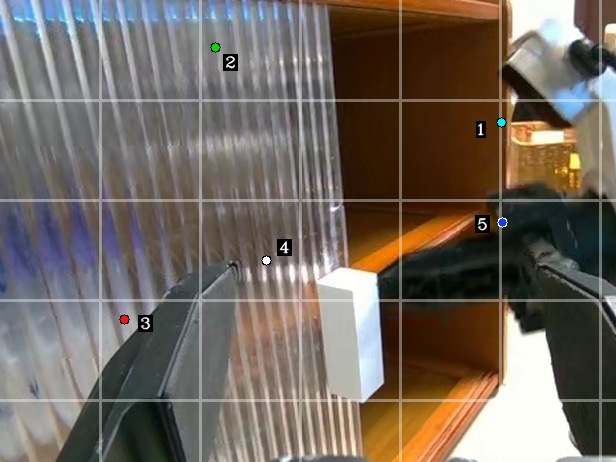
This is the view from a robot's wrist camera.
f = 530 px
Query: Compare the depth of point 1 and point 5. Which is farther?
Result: point 1
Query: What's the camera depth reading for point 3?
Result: 18.9 centimetres
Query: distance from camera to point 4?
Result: 23.5 centimetres
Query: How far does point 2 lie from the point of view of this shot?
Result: 20.7 centimetres
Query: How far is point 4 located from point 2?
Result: 9.0 centimetres
